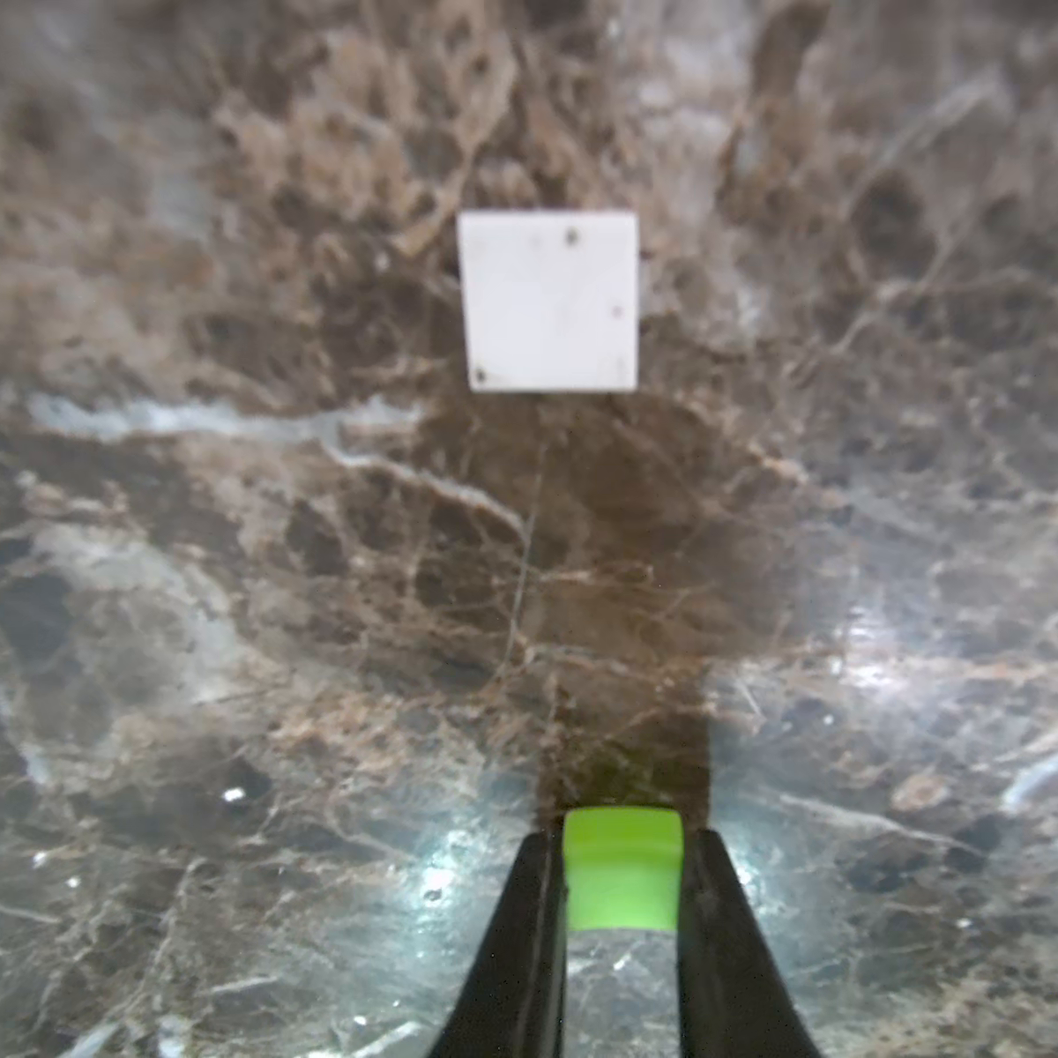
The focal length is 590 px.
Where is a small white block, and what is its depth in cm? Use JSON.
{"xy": [575, 324], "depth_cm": 6.0}
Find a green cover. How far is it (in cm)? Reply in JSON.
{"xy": [622, 846], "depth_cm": 8.6}
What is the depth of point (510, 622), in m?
0.083
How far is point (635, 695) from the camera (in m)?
0.087
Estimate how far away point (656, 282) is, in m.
0.066
